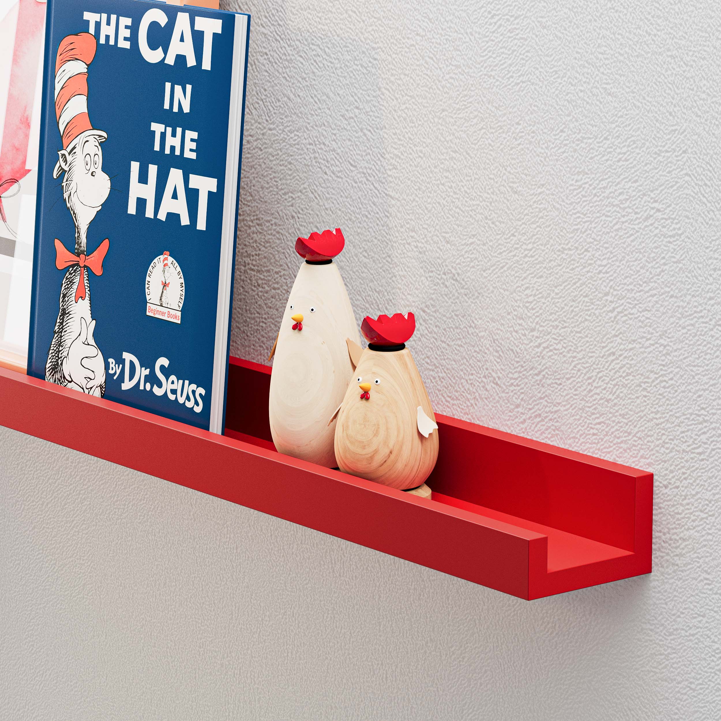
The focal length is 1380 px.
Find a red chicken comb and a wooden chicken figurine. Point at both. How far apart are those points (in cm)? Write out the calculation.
Red chicken comb: at (388, 329), depth ≈ 72.7 cm
Wooden chicken figurine: at (311, 353), depth ≈ 75.4 cm
Gap across the image ≈ 4.3 cm
Depth gap = 75.4 - 72.7 = 2.7 cm
Distance = √(gap across the image² + depth gap²) = √(4.3² + 2.7²) = 5.1 cm
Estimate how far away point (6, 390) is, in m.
0.872
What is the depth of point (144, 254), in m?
0.831
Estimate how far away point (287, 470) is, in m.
0.739
